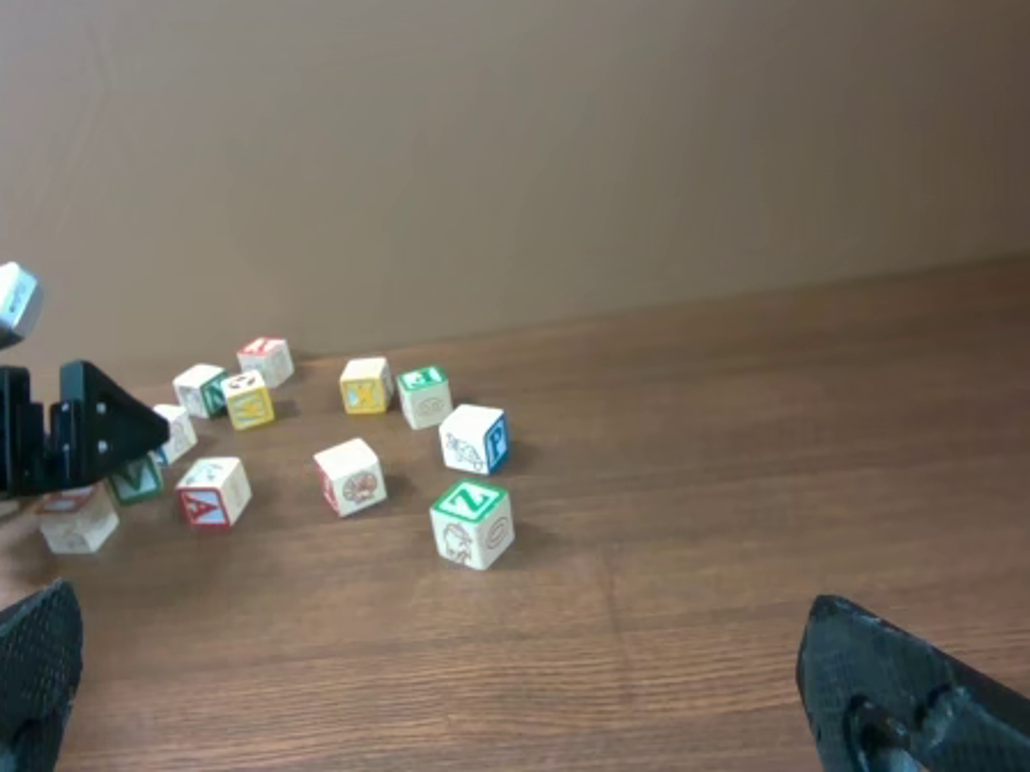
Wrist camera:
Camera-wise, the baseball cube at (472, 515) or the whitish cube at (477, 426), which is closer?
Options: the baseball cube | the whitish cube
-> the baseball cube
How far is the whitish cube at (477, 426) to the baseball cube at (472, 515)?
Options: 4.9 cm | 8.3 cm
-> 8.3 cm
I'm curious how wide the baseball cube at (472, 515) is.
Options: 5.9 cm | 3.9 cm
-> 3.9 cm
